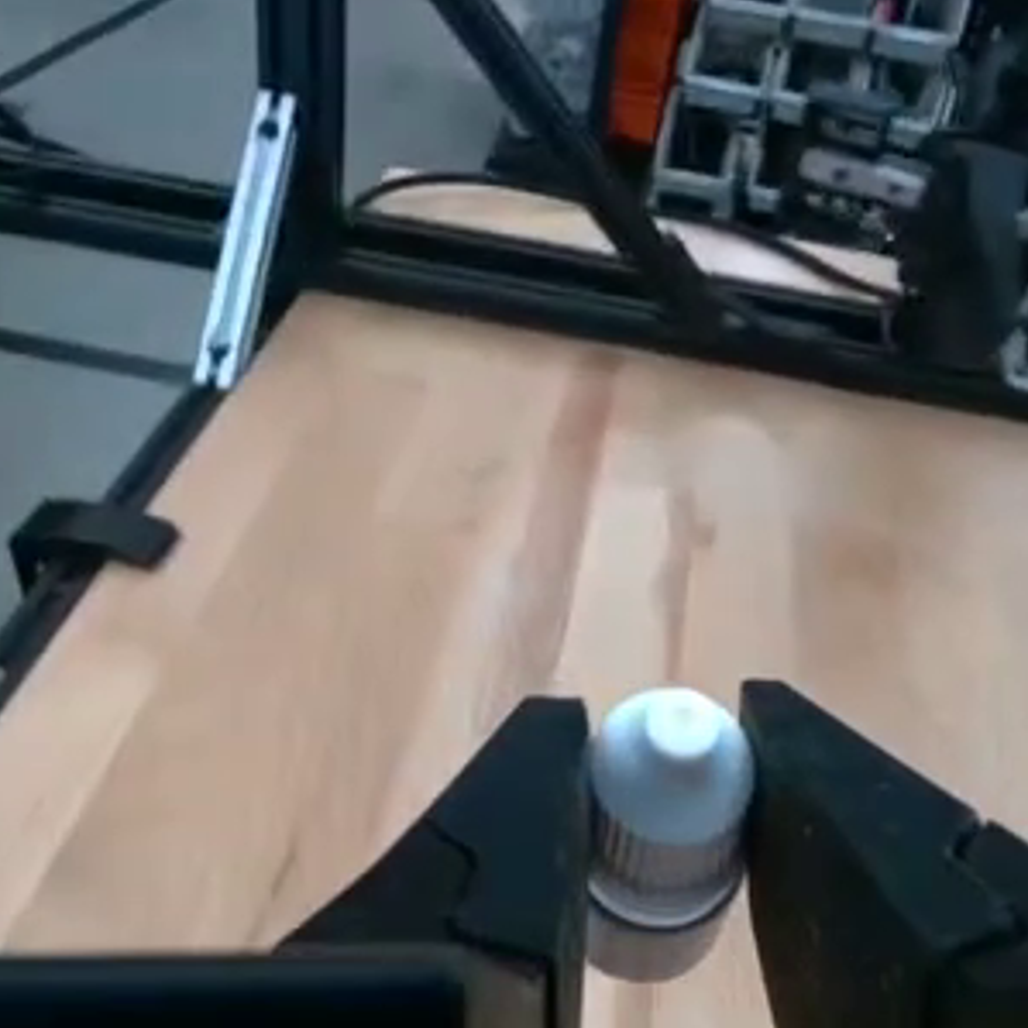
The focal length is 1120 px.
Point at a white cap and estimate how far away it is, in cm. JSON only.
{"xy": [665, 754], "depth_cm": 9.3}
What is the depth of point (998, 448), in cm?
58.8
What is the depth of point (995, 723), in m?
0.436
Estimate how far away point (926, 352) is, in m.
0.607
